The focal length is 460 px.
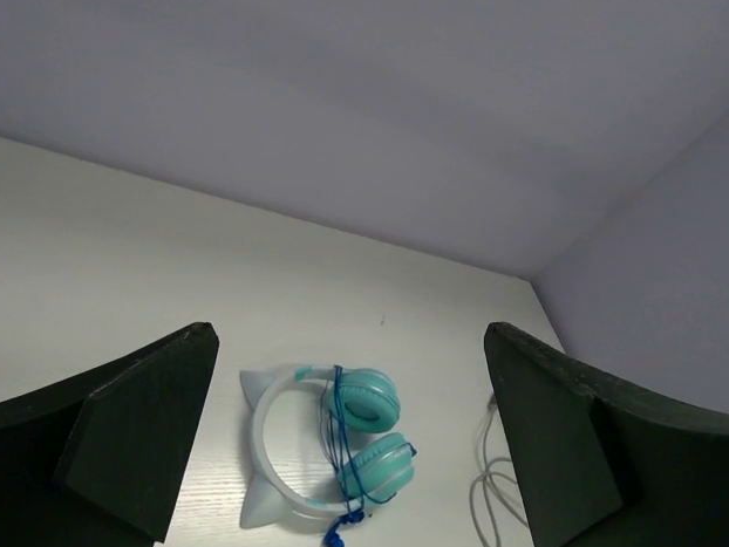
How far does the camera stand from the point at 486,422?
0.692 metres

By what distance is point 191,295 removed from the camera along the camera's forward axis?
0.574 meters

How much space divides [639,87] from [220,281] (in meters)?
0.694

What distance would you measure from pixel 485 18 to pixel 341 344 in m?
0.471

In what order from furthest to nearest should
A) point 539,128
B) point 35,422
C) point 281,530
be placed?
1. point 539,128
2. point 281,530
3. point 35,422

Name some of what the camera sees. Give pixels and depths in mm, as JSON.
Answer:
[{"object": "headphones", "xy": [329, 443], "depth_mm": 540}]

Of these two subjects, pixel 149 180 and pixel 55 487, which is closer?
pixel 55 487

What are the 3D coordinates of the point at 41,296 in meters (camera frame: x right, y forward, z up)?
(-0.341, 0.480, -0.025)

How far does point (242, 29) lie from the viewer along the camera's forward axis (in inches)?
21.58

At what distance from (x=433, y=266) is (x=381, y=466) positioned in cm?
48.1

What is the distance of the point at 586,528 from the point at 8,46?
27.20 inches

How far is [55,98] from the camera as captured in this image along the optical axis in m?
0.572

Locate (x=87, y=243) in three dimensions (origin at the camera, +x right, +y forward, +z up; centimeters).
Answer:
(-33.3, 54.8, 3.6)

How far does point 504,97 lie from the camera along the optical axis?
683 mm

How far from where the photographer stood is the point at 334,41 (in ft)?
1.896

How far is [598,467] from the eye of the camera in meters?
0.079

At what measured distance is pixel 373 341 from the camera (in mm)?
681
